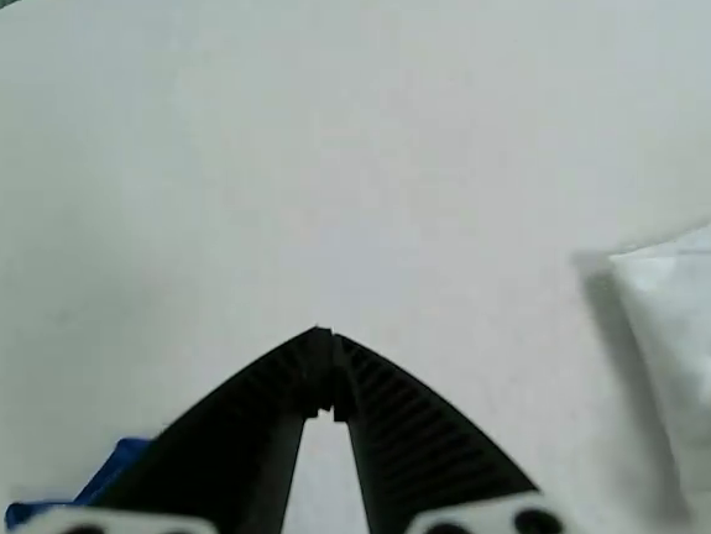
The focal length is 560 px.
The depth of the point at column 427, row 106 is 0.290 metres.
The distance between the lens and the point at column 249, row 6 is 0.314 metres.
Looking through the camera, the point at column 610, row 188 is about 0.270 metres away.
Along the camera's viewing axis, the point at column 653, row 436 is 0.259 metres out.
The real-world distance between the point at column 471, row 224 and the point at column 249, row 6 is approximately 0.174 metres.
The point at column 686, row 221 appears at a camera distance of 0.263 metres.
